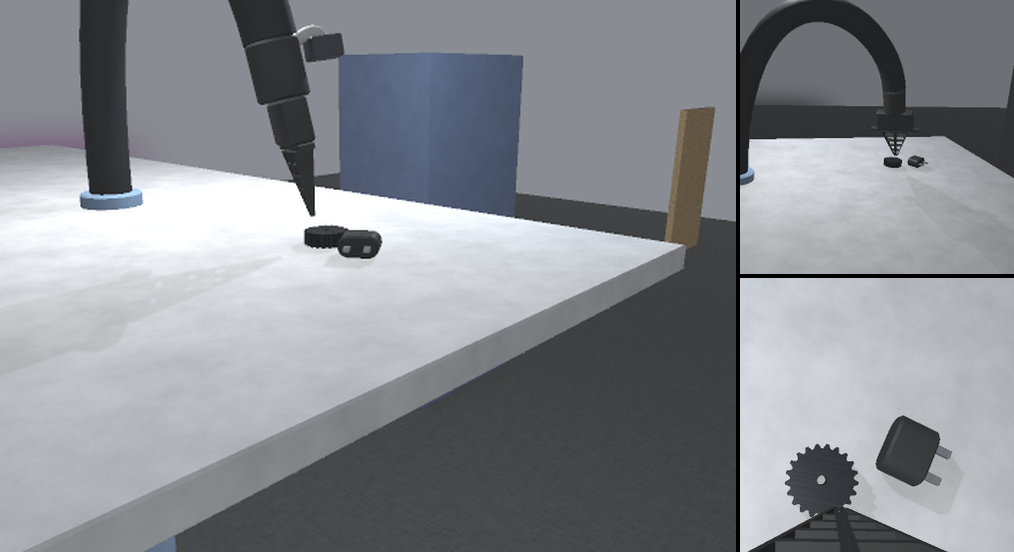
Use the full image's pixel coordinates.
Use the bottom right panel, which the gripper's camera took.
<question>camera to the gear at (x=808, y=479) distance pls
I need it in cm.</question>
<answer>17.6 centimeters</answer>
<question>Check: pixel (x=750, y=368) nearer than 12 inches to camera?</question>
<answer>Yes</answer>
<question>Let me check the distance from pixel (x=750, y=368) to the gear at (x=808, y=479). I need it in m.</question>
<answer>0.099 meters</answer>
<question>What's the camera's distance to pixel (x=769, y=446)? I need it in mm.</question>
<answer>189 millimeters</answer>
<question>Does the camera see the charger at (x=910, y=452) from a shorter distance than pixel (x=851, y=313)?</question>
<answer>Yes</answer>
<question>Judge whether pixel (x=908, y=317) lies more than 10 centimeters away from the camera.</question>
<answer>Yes</answer>
